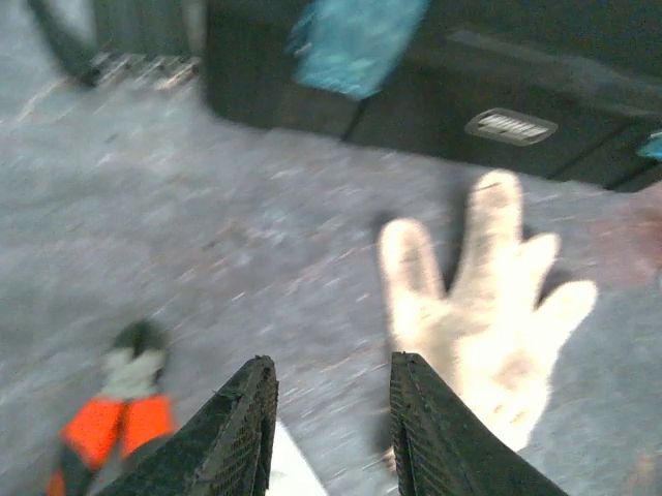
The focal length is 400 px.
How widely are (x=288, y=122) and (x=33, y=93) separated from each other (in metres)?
0.16

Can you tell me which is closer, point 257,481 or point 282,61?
point 257,481

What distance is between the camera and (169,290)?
8.54 inches

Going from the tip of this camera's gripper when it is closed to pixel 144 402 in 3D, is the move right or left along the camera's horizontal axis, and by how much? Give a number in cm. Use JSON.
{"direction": "left", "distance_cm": 8.5}

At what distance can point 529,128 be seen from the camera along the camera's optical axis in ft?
0.95

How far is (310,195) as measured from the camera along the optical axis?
0.27 meters

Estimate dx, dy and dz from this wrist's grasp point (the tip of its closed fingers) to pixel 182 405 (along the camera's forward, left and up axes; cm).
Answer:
(9.8, 7.6, -4.1)

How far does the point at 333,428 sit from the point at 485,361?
0.09 m

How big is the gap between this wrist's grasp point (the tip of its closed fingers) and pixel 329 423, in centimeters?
12.8

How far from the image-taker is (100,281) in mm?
208

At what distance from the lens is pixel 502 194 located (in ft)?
0.89

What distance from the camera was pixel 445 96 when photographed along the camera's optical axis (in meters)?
0.26

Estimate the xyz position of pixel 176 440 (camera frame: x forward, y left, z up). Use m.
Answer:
(0.062, 0.025, -0.029)

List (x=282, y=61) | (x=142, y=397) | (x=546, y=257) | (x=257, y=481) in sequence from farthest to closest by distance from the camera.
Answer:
(x=546, y=257), (x=282, y=61), (x=142, y=397), (x=257, y=481)

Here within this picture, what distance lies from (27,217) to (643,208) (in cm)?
48.8

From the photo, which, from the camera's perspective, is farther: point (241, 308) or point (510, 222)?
point (510, 222)

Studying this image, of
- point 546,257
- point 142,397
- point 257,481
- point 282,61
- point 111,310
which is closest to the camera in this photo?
point 257,481

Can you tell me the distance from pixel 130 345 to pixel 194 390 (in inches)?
1.49

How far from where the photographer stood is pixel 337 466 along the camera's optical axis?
202mm

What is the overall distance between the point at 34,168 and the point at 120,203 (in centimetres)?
5.0

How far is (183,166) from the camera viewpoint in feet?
0.83

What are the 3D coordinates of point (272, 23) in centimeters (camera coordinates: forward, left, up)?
(20.1, 3.2, 11.5)

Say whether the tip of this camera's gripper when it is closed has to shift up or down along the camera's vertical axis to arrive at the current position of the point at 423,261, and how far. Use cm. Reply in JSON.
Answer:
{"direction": "up", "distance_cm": 2.8}

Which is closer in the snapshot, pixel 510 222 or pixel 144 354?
pixel 144 354

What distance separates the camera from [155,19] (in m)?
0.27

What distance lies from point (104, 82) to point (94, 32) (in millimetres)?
32

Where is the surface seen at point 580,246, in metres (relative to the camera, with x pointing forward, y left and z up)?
(0.330, -0.201, 0.005)
